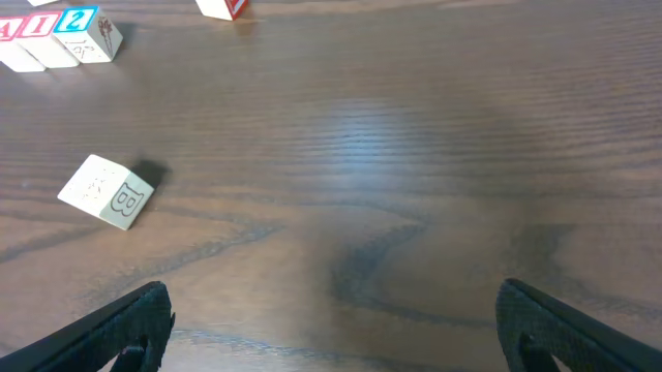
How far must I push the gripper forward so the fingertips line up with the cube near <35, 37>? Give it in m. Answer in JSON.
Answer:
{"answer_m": 0.204}
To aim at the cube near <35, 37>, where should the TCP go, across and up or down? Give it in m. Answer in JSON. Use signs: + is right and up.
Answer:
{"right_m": -0.224, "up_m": 0.068}
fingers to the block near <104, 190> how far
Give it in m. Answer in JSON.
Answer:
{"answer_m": 0.157}
